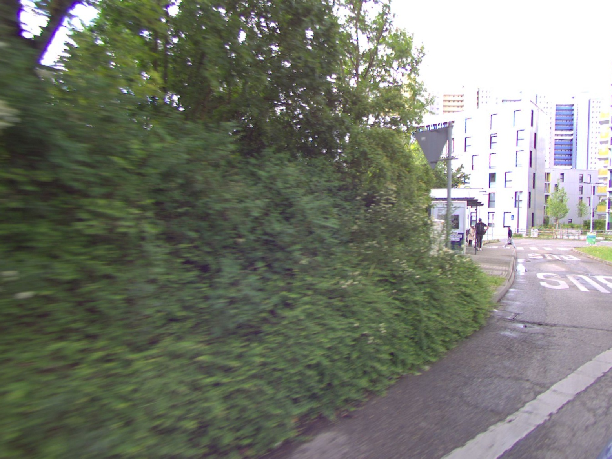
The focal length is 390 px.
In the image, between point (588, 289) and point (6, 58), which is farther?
point (588, 289)

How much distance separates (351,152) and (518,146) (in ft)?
183

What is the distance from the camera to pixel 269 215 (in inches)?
174

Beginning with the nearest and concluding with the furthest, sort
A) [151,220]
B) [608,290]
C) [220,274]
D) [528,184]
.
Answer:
[151,220]
[220,274]
[608,290]
[528,184]

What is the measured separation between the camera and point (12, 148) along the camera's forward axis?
105 inches

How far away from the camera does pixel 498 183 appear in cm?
5539

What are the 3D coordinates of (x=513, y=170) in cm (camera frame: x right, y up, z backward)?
(2967, 811, -5417)

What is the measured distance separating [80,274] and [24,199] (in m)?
0.58

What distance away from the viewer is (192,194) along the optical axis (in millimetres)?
3989

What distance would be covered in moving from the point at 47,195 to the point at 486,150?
61.9m

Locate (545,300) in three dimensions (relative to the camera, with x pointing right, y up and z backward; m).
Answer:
(5.01, -1.43, -7.90)

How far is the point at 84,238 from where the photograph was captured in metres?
2.87

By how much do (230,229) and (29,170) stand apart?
2117 mm

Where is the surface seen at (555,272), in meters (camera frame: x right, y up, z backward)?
(8.19, -1.36, -12.37)

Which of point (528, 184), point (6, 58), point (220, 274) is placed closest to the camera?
point (6, 58)

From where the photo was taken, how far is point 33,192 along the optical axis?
279 cm

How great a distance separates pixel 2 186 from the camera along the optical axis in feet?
8.54

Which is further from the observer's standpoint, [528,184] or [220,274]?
[528,184]

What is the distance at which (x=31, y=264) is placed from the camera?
251 cm

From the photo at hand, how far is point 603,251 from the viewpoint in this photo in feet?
65.5

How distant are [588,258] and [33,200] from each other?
21.4 metres

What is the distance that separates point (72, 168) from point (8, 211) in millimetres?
605

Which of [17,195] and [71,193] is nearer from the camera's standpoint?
[17,195]
